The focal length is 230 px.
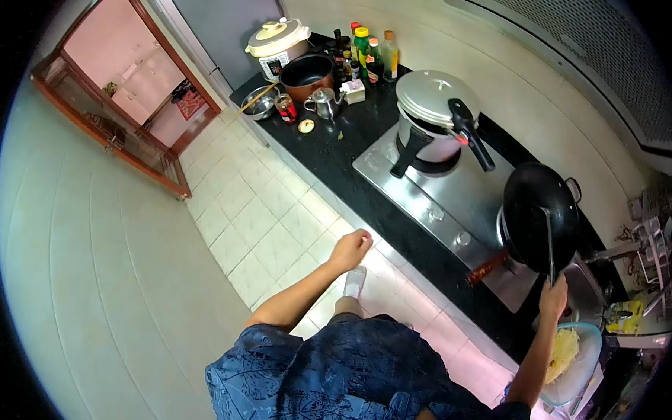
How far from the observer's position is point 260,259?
148.9 centimetres

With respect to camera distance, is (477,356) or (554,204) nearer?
(554,204)

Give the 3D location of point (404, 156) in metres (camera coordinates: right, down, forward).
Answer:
(0.161, -0.126, 0.512)

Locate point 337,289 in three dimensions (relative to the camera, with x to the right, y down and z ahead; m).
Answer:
(0.011, 0.529, 1.464)

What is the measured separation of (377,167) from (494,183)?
393 mm

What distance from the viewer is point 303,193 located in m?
1.59

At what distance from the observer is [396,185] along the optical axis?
2.380 ft

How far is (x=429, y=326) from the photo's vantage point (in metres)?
1.15

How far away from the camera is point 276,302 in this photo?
1.344 ft

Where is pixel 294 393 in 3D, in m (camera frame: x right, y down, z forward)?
(-0.039, 0.165, 0.154)

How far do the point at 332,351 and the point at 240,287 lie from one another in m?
1.45

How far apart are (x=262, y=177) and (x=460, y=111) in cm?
150.4

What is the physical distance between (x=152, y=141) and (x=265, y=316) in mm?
2316

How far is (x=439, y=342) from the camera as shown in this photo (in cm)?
109.8

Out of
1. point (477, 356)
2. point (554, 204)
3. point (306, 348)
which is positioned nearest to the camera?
point (306, 348)

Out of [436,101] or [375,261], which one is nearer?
[436,101]

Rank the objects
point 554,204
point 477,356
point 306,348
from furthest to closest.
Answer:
point 477,356 > point 554,204 > point 306,348

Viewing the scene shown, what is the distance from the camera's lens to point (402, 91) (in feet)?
1.78

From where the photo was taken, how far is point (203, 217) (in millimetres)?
1701

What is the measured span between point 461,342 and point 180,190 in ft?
8.01

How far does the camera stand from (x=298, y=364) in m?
0.19

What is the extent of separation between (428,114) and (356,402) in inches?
23.14
